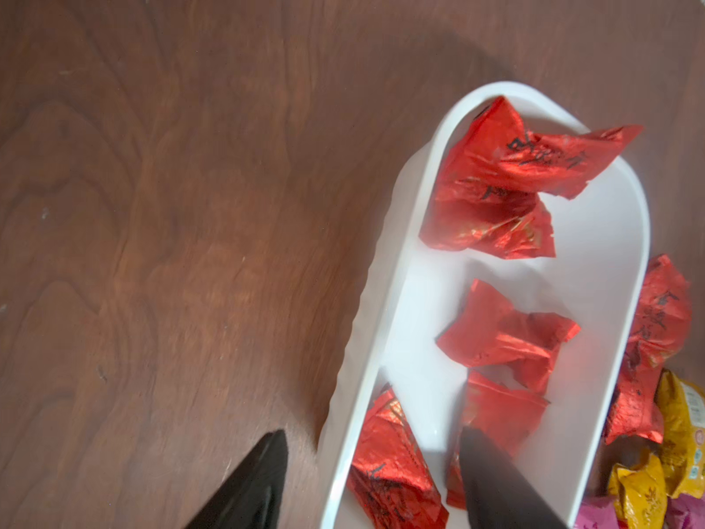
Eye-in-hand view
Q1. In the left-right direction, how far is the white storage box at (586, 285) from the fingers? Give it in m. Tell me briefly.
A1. Something like 0.149 m to the right.

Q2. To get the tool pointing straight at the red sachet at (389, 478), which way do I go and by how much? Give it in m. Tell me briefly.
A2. Adjust 0.007 m to the right and 0.102 m down.

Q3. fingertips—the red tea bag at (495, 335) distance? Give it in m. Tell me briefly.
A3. Around 0.130 m to the red tea bag at (495, 335).

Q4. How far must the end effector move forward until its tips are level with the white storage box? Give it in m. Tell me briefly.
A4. I'd say 0.120 m.

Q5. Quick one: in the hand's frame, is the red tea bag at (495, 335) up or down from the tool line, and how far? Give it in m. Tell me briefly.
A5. Move 0.040 m down.

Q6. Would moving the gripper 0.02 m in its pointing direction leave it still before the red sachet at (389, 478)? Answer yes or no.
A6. yes

